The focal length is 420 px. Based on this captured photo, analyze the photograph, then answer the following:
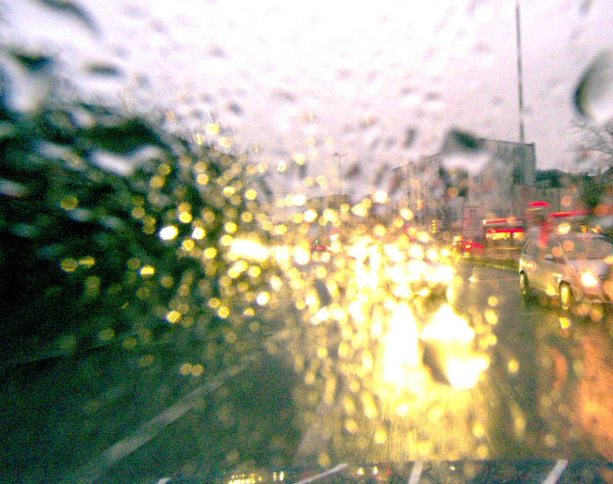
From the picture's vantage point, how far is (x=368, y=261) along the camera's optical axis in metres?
44.6

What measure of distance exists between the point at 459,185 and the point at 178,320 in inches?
792

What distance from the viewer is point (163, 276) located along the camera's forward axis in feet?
58.8

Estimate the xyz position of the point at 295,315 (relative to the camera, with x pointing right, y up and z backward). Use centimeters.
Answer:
(-17, -184, -1095)

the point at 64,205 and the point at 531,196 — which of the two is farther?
the point at 531,196

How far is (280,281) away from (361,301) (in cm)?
960

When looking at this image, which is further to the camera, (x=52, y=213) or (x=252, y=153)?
(x=252, y=153)

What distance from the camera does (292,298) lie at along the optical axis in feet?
48.3

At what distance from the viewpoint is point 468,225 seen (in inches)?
1032

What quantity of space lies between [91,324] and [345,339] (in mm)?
6730

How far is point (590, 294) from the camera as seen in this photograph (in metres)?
7.44

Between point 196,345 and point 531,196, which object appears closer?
point 196,345

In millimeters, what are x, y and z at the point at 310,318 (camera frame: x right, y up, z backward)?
(209, -1798, -10313)

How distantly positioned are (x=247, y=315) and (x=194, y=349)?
12.0 feet

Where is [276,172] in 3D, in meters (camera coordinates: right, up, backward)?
(-1.85, 5.39, -34.82)

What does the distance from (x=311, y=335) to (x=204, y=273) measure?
18.0 meters

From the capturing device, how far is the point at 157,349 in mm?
8602

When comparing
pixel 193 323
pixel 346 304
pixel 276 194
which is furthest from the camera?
pixel 276 194

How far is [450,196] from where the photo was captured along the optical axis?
26.6 meters

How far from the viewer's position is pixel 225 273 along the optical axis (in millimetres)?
27465

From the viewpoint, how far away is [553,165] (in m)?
17.5

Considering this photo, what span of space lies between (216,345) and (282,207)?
112ft

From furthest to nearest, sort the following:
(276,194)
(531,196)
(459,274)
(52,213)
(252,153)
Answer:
(276,194), (252,153), (459,274), (531,196), (52,213)
